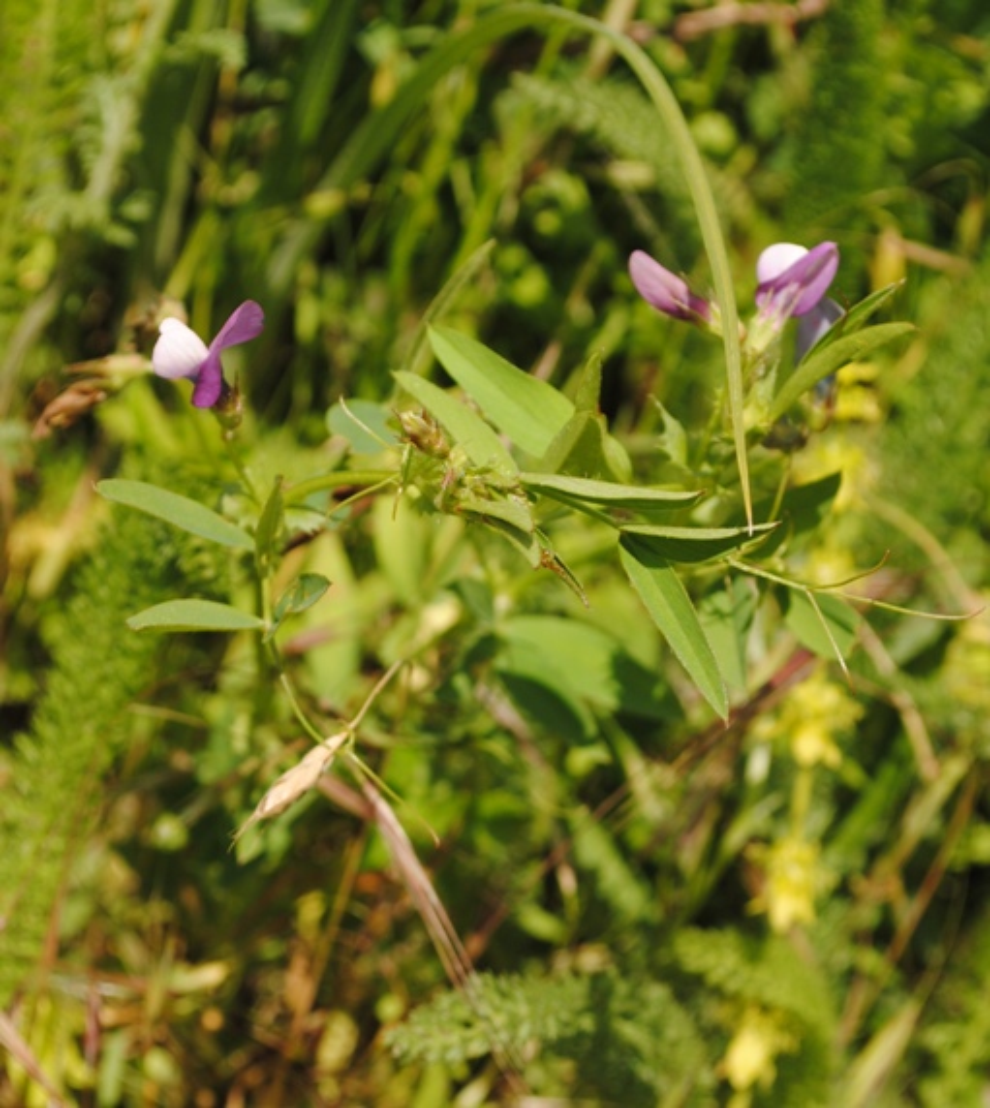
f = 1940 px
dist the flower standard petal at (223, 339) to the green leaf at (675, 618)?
Estimated: 8.0 cm.

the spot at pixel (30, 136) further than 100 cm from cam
no

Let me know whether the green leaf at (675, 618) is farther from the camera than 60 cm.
no

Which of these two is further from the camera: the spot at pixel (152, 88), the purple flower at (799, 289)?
Probably the spot at pixel (152, 88).

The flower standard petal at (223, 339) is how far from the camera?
That's 29.0 cm.

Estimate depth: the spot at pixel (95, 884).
Looks like 42.5 cm.

